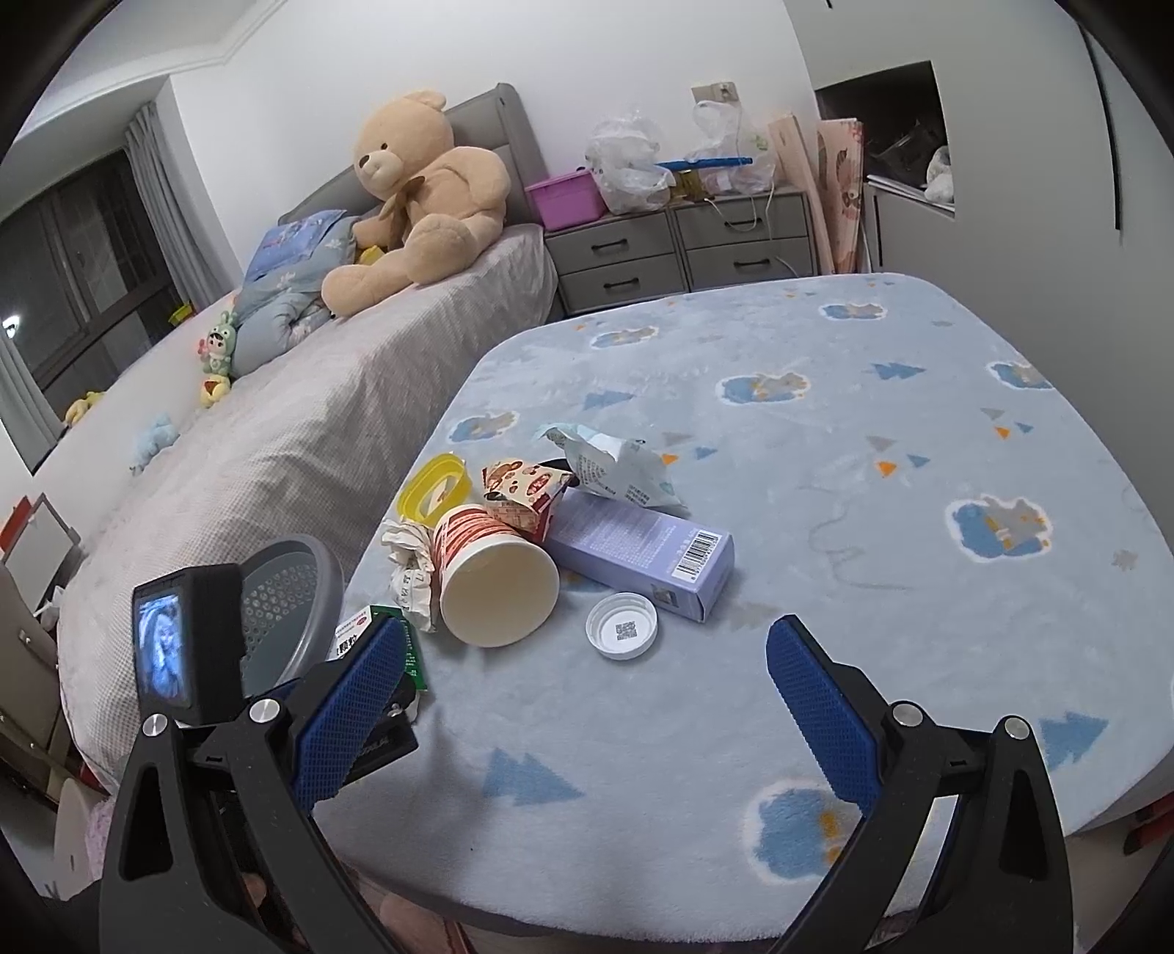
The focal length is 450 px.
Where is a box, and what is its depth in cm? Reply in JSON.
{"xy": [674, 561], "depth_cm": 24.1}
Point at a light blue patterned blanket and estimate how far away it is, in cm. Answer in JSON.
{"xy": [907, 492], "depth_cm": 25.4}
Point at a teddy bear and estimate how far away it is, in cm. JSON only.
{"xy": [442, 194], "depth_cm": 125.3}
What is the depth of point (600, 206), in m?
1.355
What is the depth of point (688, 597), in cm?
22.8
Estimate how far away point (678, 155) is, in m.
1.200
